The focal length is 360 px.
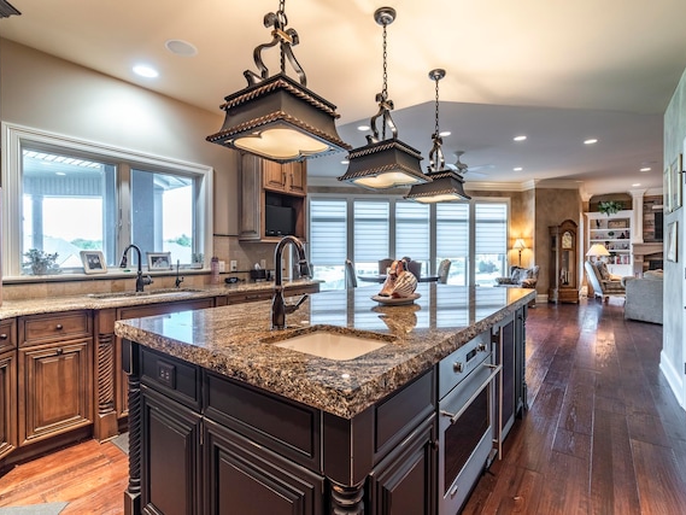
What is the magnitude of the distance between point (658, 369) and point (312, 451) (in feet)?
14.3

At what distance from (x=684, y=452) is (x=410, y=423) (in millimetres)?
2314

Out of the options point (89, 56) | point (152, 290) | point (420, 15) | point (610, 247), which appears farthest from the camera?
point (610, 247)

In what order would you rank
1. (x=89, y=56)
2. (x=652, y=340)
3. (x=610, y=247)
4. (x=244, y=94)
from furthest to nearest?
(x=610, y=247) > (x=652, y=340) > (x=89, y=56) > (x=244, y=94)

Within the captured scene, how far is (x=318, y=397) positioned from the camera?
88 cm

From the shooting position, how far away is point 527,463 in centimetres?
214

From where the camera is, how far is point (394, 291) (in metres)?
2.22

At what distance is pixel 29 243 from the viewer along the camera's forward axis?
2.79 metres

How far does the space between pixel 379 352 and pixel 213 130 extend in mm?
3624

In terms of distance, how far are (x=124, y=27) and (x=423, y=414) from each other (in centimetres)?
300

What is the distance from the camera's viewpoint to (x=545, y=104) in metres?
3.68

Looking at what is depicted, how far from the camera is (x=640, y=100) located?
3.54 meters

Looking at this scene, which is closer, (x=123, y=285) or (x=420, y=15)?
(x=420, y=15)

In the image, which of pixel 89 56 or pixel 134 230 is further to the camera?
pixel 134 230

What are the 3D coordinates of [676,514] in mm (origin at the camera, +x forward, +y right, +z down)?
(1699, 1610, 1237)

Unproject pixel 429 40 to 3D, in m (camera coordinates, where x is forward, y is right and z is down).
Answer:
(2.52, 0.61, -1.52)

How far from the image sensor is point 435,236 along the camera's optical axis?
27.9ft

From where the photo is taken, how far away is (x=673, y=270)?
10.8 ft

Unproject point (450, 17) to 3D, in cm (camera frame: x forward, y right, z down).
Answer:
(228, 68, -152)

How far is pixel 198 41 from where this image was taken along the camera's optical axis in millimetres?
2631

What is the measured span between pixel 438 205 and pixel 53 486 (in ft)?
26.2

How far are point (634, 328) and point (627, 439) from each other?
4190 millimetres

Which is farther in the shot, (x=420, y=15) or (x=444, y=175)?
(x=444, y=175)
